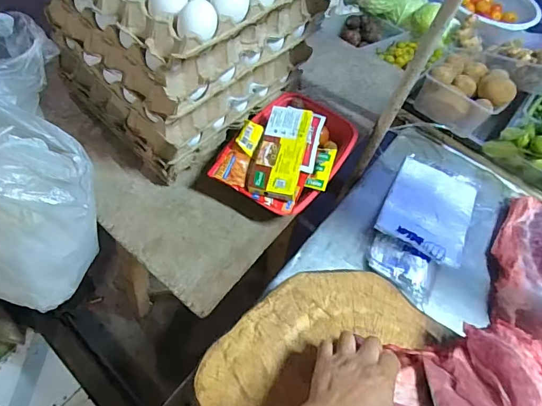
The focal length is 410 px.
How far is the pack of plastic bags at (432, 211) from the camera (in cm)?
77.5
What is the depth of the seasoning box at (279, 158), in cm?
57.9
